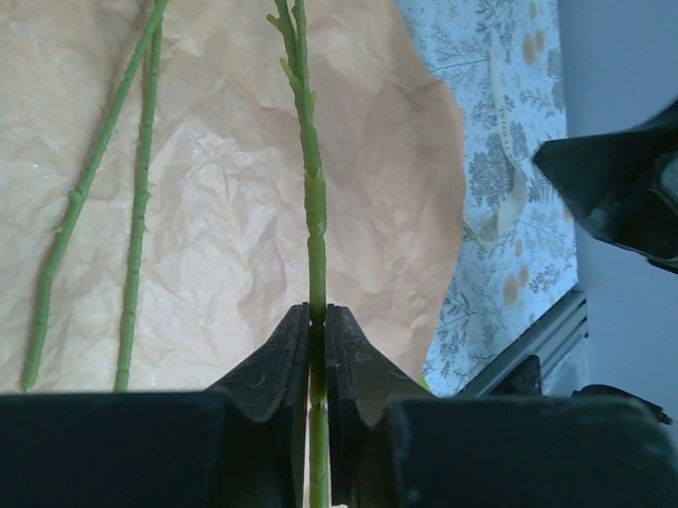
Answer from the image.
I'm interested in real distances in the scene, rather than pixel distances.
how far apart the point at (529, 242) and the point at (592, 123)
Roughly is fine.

Around 233 mm, point to point.

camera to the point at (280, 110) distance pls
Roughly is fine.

Estimated at 295 mm.

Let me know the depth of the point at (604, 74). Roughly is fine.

That's 643 mm.

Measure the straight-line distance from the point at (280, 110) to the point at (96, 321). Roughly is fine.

It comes to 167 mm.

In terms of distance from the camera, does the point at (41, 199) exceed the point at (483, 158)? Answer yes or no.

no

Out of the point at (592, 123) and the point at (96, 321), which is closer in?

The point at (96, 321) is closest.

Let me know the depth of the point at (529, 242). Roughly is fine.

Depth: 588 mm.

